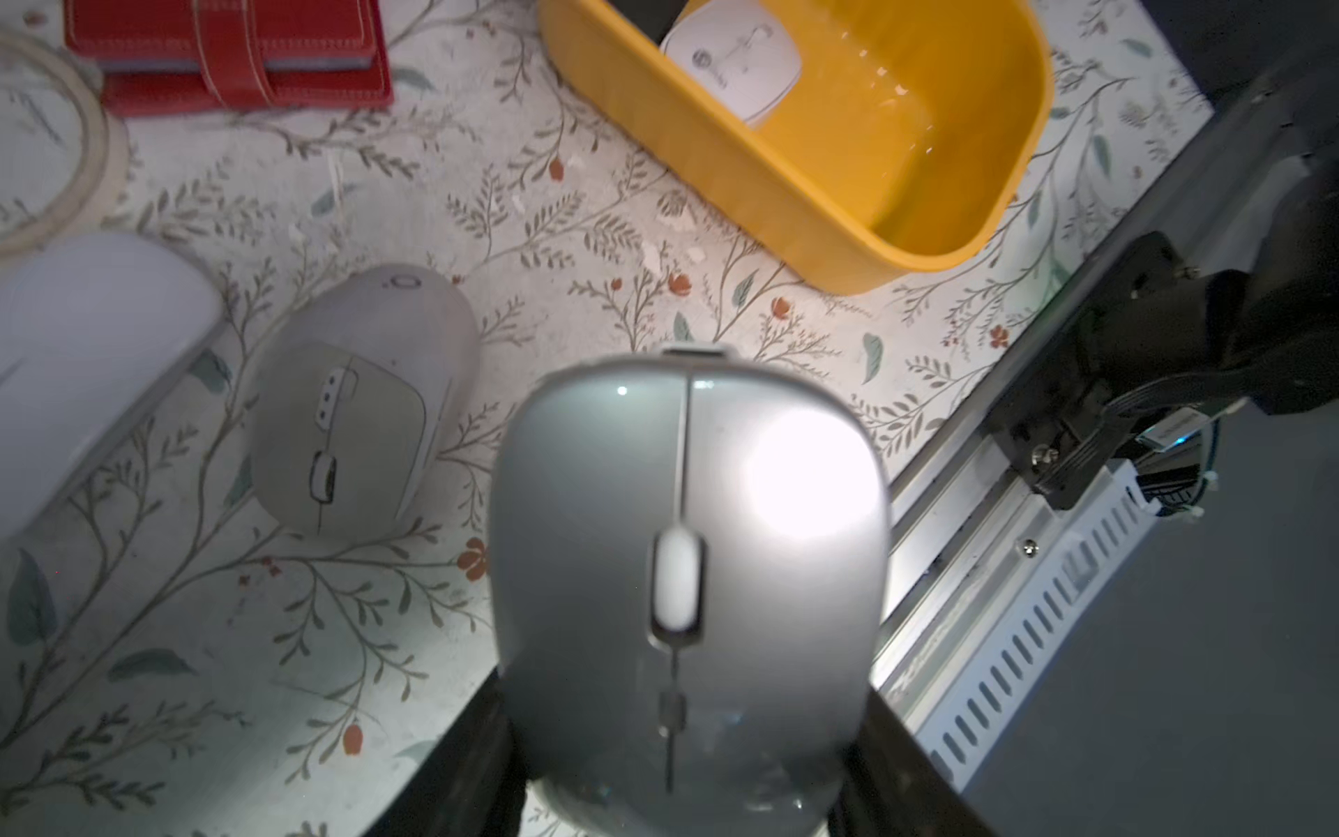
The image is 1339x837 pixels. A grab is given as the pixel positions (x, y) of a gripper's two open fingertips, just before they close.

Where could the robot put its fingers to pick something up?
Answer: [[255, 353], [483, 432]]

